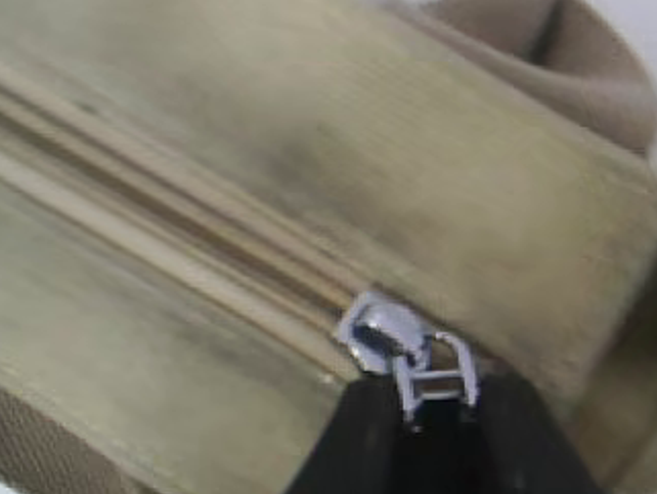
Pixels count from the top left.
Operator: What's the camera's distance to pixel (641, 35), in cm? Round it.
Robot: 33 cm
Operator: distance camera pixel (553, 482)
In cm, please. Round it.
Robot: 9 cm
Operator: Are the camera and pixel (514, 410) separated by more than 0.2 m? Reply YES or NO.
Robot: NO
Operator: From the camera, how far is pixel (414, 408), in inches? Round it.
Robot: 4 in
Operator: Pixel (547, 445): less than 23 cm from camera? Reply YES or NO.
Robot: YES
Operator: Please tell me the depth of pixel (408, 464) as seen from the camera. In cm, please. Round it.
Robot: 11 cm
